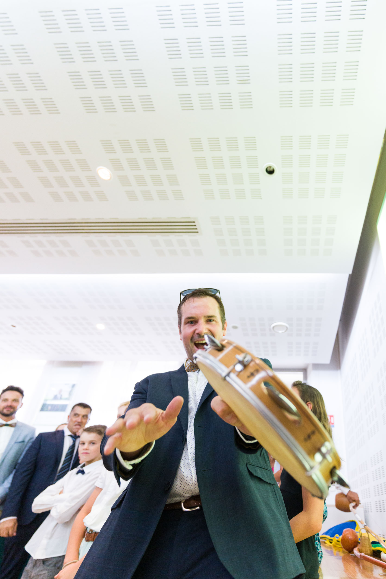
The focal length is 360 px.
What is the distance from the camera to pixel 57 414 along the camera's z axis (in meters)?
9.05

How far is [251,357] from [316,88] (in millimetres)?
2942

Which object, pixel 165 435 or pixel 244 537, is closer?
pixel 244 537

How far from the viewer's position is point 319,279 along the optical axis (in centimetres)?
527

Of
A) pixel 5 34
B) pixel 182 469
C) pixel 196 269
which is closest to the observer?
pixel 182 469

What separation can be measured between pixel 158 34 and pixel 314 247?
2913 millimetres

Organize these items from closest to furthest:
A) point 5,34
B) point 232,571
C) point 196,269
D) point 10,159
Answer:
point 232,571 → point 5,34 → point 10,159 → point 196,269

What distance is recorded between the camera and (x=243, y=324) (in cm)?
662

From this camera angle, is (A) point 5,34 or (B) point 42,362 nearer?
(A) point 5,34

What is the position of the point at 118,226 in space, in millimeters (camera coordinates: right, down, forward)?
(-946, -803, 4594)

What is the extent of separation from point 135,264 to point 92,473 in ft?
9.97

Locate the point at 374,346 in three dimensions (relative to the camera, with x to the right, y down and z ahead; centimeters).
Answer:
(228, 71, 452)

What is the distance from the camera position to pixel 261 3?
2.52m

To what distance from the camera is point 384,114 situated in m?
3.08

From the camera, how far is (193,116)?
127 inches

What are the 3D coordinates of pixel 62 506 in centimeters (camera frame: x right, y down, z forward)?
(-99, 164, 274)

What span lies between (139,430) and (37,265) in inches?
204

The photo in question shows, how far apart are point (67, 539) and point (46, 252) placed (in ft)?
12.0

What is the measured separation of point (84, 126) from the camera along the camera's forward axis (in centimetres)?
341

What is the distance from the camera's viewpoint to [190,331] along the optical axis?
1.38m

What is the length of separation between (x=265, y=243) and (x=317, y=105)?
184 centimetres

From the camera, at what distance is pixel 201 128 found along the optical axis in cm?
332

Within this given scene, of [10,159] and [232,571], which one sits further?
[10,159]
